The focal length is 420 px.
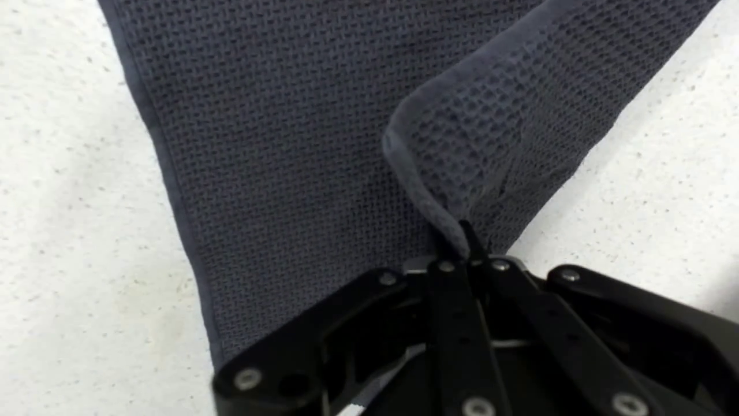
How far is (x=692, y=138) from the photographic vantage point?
0.258m

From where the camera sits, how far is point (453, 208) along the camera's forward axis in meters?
0.159

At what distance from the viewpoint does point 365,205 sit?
0.803 ft

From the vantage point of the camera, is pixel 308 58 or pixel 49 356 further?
pixel 49 356

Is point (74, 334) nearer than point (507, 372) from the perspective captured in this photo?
No

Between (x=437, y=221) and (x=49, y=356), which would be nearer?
(x=437, y=221)

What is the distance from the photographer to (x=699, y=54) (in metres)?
0.236

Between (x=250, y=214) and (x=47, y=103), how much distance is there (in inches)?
4.30

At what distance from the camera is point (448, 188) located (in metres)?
0.158

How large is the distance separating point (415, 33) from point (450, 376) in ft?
0.577

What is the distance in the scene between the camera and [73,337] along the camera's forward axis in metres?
0.260

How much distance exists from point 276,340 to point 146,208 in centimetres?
17.3

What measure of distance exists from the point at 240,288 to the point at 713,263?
33.0 centimetres

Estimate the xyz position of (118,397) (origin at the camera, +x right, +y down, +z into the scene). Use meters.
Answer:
(-0.172, 0.131, 0.284)

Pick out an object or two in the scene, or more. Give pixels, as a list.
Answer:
- towel [421,190]

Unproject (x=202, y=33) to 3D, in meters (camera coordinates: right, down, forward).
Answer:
(-0.080, -0.079, 0.198)

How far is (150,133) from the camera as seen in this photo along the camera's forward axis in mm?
214

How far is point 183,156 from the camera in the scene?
0.221 meters
